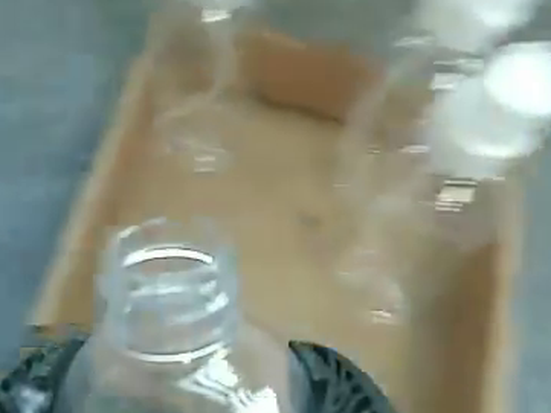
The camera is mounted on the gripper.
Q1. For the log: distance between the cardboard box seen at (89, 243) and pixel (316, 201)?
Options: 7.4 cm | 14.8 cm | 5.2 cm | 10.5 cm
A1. 10.5 cm

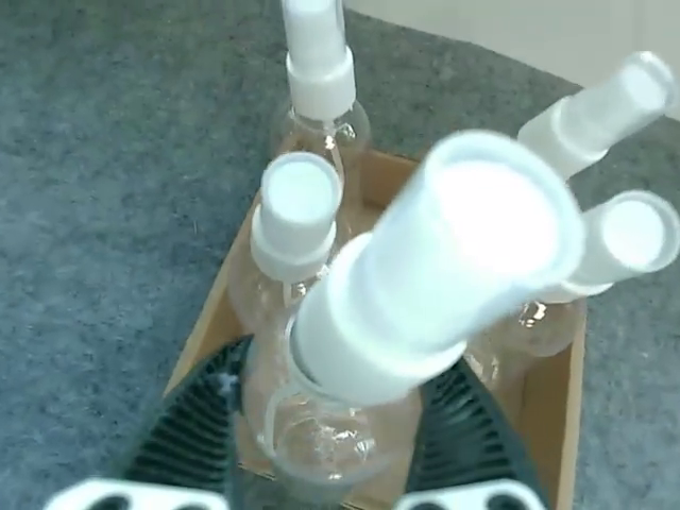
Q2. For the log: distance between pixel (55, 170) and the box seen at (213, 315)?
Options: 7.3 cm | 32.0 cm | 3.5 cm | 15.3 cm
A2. 15.3 cm

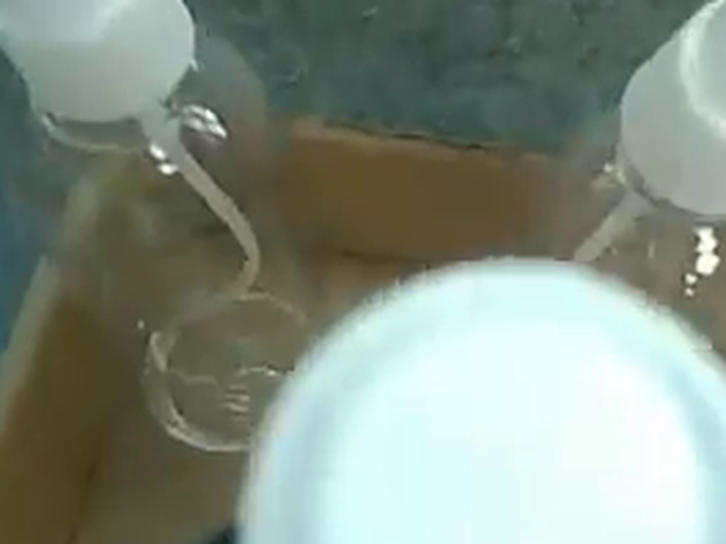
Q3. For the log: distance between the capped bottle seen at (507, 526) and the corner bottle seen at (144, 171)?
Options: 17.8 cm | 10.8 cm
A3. 10.8 cm

